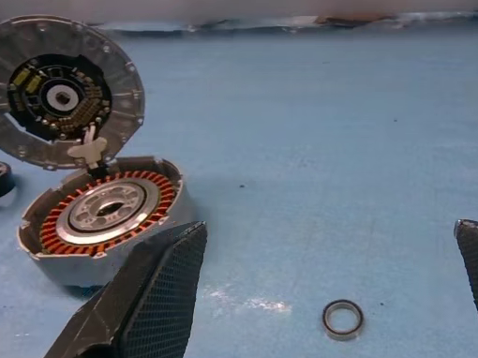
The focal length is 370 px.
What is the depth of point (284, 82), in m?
0.407
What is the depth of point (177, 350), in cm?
8.0
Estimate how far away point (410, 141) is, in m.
0.301
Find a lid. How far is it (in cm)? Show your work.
Position in the image: (67, 85)
Edges: (68, 20), (68, 168)
Span in pixels = 168 - 20 = 148 px
Physical span ≈ 9.4 cm
Depth = focal length * physical span / span in pixels = 370 * 9.4 / 148 = 23.5 cm
